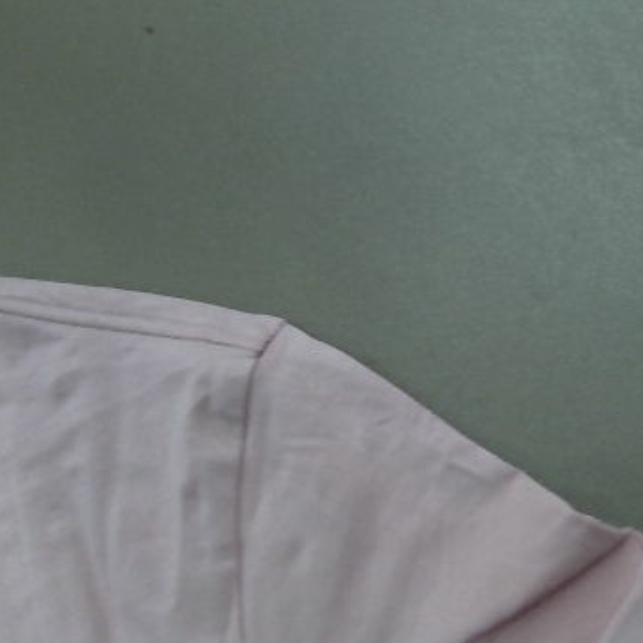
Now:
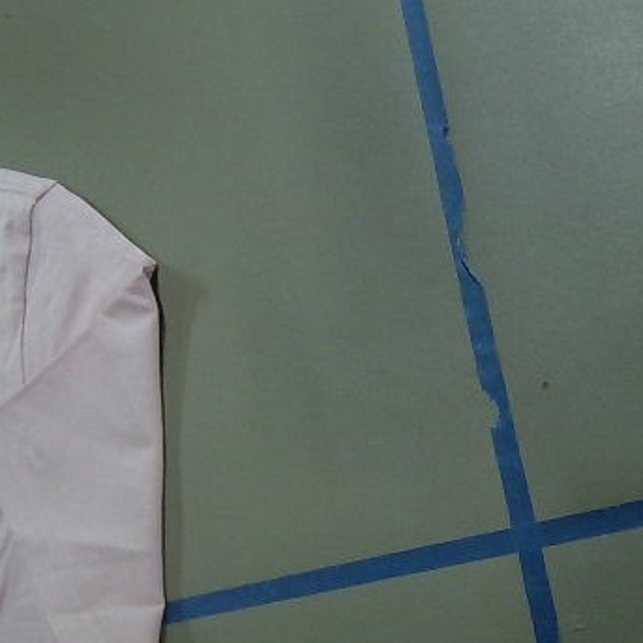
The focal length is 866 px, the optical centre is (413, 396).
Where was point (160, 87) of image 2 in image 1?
[487, 150]
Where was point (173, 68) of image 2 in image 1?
[510, 117]
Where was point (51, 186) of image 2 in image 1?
[277, 329]
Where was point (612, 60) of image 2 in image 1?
out of view
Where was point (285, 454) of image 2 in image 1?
out of view
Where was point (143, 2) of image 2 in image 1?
[431, 5]
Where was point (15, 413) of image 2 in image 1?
out of view
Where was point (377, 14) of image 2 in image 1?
out of view
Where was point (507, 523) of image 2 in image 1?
out of view
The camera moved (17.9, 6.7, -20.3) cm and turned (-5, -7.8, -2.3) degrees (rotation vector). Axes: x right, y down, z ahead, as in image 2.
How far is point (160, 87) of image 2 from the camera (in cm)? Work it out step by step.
In image 1: (487, 150)
Lens distortion: small
Corrected for the turn = (487, 150) rotated by (5, 7.8, 2.3) degrees = (624, 65)
Disparity in x = 624 - 160 = 464 px
Pixels from centre = 624 - 413 = 211 px
Depth = (focal length * move right - pixels from centre * move ahead) / disparity = (866 * 17.9 - 211 * (-20.3)) / 464 = (15501.4 - (-4283.3)) / 464 = 19784.7 / 464 = 42.6 cm
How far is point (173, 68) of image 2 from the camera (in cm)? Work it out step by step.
In image 1: (510, 117)
Lens distortion: small
Corrected for the turn = (510, 117) rotated by (5, 7.8, 2.3) degrees = (651, 29)
Disparity in x = 651 - 173 = 478 px
Pixels from centre = 651 - 413 = 238 px
Depth = (focal length * move right - pixels from centre * move ahead) / disparity = (866 * 17.9 - 238 * (-20.3)) / 478 = (15501.4 - (-4831.4)) / 478 = 20332.8 / 478 = 42.5 cm
